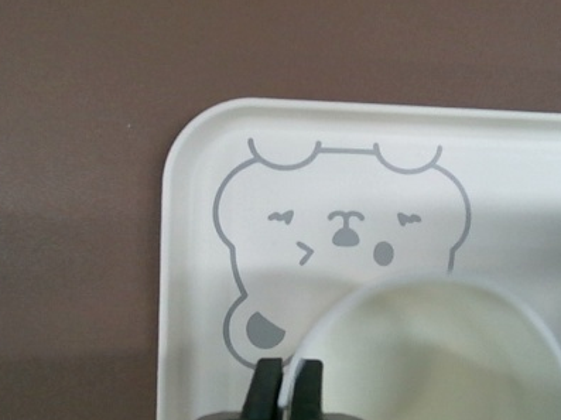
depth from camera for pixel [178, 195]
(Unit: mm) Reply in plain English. The z-distance from the camera to pixel [178, 195] is 212 mm.
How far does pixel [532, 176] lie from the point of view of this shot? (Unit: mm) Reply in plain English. The camera sees pixel [532, 176] at a depth of 222 mm.
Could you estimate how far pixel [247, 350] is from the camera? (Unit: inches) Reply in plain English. In camera coordinates, pixel [247, 350] has a depth of 8.4 in.
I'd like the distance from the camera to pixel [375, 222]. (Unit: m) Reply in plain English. Relative to the camera, pixel [375, 222] sits at a depth of 0.218 m.
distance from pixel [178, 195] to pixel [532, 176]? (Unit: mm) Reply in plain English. The segment joining pixel [178, 195] and pixel [532, 176] has a length of 144 mm.
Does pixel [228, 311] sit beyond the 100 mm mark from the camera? yes
